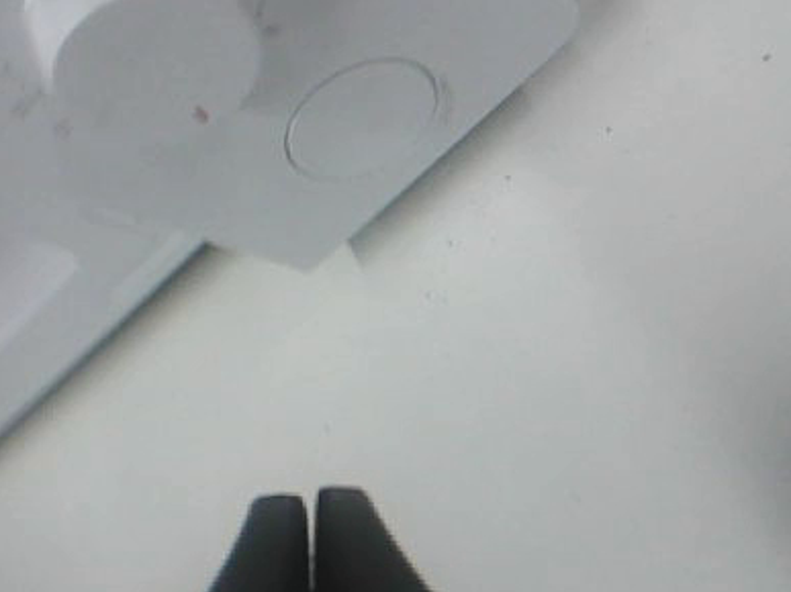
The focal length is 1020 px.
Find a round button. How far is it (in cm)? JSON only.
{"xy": [366, 121], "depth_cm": 22.4}
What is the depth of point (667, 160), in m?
0.22
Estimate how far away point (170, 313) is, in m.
0.31
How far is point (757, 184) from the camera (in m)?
0.21
